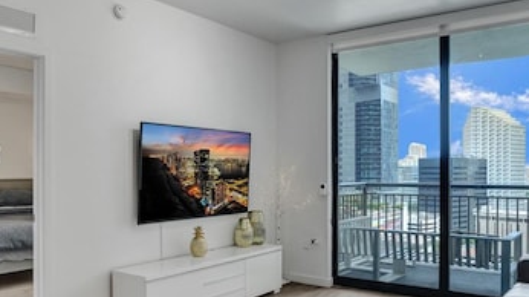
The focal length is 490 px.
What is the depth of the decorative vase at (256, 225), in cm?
497.3
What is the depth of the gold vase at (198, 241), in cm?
424.6
